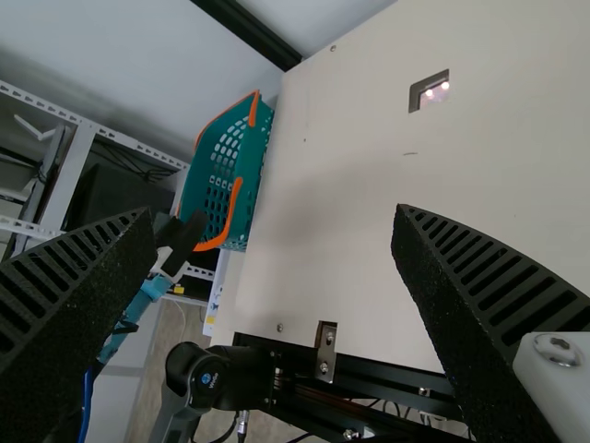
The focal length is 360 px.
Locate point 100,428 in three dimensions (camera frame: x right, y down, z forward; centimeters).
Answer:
(-128.9, 137.2, 236.9)

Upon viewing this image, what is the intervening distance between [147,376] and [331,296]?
253.8 cm

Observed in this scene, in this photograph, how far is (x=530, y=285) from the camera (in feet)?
0.243

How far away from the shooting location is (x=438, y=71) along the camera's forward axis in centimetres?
52.1

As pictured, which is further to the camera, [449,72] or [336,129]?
[336,129]

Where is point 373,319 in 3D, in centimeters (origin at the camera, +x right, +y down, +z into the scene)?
(10.2, 12.9, 47.4)

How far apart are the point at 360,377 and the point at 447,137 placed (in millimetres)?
337

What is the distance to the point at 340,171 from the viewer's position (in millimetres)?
614

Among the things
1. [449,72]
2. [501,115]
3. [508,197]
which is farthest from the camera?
[449,72]

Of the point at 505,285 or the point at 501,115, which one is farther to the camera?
the point at 501,115

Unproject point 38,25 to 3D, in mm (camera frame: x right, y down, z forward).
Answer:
(-669, -509, 932)

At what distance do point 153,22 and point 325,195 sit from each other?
639 millimetres

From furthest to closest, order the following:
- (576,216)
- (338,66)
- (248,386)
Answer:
(338,66)
(248,386)
(576,216)

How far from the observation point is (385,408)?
0.456m

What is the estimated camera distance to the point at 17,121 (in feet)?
3.820

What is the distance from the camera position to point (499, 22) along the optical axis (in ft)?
1.541

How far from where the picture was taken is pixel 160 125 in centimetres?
135.2

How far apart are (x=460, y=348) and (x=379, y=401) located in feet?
1.440

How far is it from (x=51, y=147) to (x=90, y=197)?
0.192 metres

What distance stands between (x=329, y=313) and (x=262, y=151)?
42.4cm

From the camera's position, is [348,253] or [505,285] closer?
[505,285]

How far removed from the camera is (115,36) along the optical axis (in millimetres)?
932

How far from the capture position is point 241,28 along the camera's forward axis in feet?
2.525
